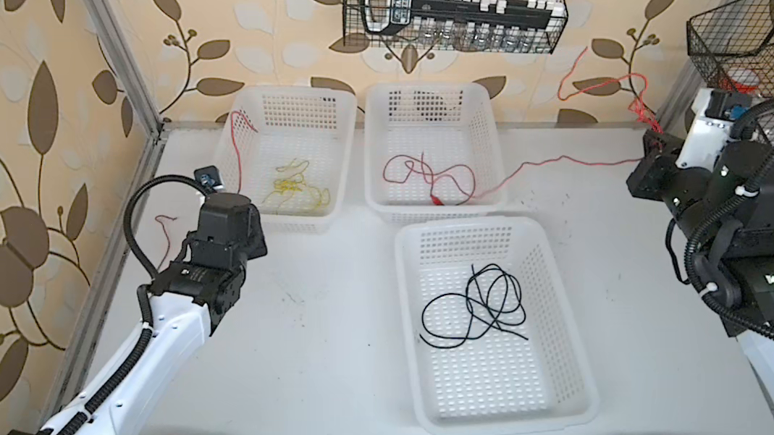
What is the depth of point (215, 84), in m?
1.174
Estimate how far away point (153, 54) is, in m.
1.125
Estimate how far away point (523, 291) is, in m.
0.937
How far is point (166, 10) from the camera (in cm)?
104.2
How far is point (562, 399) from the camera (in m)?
0.810
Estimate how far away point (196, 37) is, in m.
1.088
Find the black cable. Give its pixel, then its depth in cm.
(490, 301), 93.3 cm
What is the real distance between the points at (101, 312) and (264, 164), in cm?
42.6
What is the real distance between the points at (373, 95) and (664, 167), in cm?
66.5
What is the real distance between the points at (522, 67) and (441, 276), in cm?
48.4
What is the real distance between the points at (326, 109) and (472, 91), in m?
0.322
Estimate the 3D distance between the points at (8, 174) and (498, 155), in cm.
81.9
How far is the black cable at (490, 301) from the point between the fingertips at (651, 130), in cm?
40.1
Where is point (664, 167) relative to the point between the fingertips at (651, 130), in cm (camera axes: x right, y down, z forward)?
-3.2, 5.0, -8.8
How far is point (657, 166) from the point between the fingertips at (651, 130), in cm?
10.8
